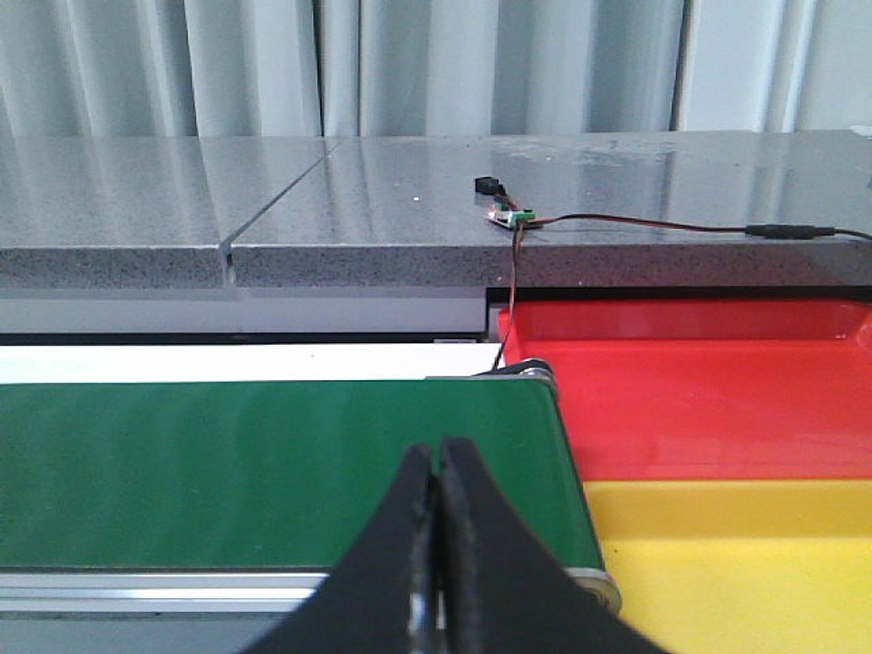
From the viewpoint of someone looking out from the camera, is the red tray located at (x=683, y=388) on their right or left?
Right

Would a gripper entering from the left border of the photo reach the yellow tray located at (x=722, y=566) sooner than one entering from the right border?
No

